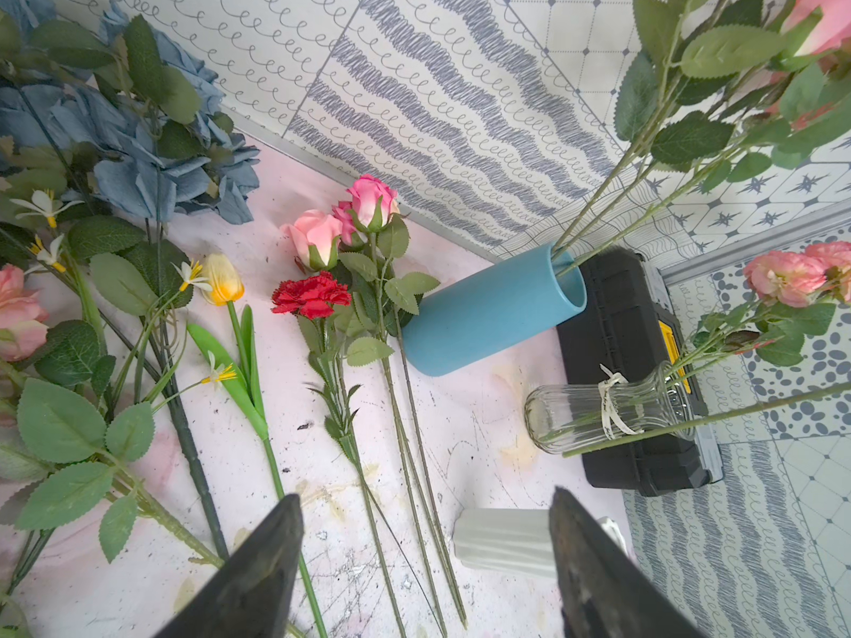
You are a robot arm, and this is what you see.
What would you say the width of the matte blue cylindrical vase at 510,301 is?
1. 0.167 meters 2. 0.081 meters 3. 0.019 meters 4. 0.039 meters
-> 2.
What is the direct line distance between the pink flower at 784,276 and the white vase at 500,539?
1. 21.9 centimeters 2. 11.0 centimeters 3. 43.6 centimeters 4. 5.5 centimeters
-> 3.
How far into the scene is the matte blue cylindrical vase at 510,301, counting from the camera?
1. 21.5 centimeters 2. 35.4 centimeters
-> 2.
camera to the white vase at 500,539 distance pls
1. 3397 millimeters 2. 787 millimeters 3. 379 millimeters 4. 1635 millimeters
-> 3.
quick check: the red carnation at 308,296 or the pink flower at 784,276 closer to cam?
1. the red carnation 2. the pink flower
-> 1.
